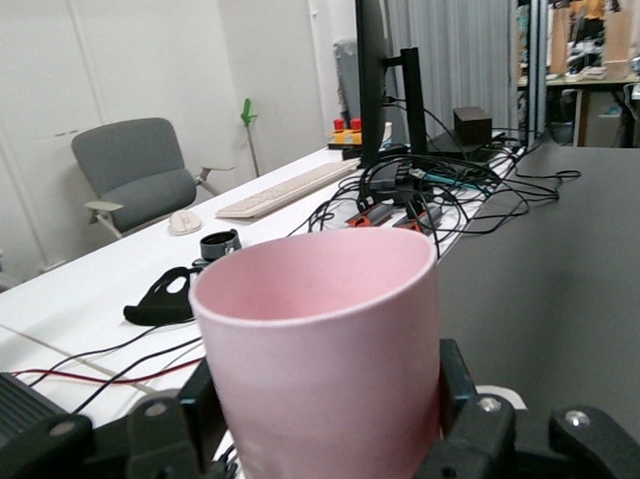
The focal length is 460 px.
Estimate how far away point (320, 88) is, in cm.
234.3
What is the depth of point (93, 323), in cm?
69.6
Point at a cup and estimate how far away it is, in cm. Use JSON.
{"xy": [320, 324], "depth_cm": 9.5}
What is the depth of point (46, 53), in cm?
180.5
